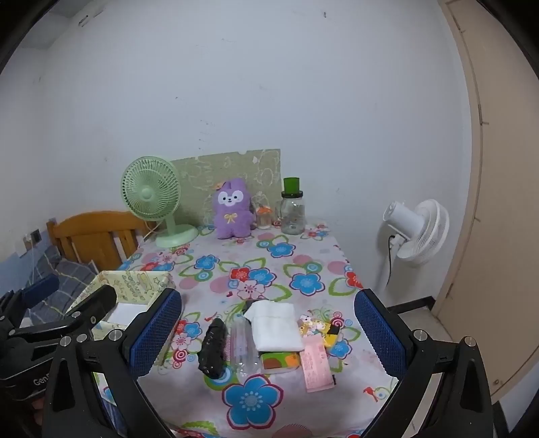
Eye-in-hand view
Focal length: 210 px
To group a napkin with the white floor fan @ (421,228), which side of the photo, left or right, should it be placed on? Right.
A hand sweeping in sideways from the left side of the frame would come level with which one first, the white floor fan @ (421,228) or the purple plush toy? The purple plush toy.
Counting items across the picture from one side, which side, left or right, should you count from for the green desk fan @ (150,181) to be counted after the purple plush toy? Right.
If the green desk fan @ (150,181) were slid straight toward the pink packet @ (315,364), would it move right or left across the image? Right.
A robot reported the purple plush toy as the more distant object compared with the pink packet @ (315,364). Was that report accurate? Yes.
